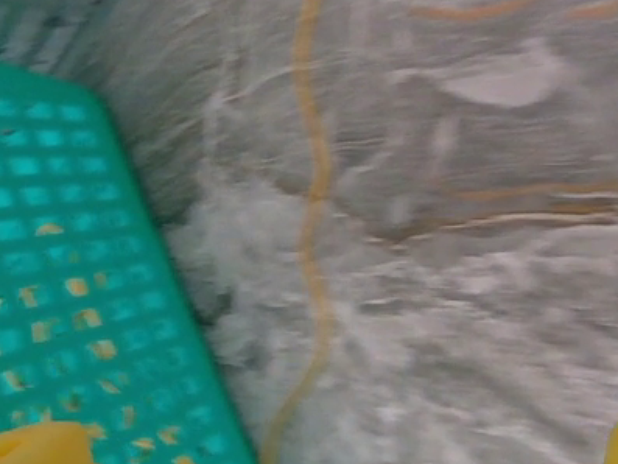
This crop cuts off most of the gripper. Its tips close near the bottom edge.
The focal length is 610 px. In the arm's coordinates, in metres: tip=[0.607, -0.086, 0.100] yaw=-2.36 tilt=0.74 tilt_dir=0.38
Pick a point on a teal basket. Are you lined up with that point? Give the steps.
Teal basket: pixel (7, 291)
Spot straight below the gripper: (535, 332)
Gap right in the image ~ -0.116 m
Gap up in the image ~ 0.005 m
Image right, in the arm's axes = (cos(yaw), sin(yaw)) = (cos(-2.36), sin(-2.36)) = (-0.710, -0.704)
Image up, in the arm's axes = (-sin(yaw), cos(yaw)) = (0.704, -0.710)
Move = gap right * image right + gap up * image up = -0.116 * (-0.710, -0.704) + 0.005 * (0.704, -0.710) = (0.086, 0.078) m
Target = tip + move = (0.607, -0.086) + (0.086, 0.078) = (0.693, -0.008) m
Distance to move = sqrt(0.086**2 + 0.078**2) = 0.116 m
Lined up (within 0.02 m)? 0.116 >= 0.02, so no
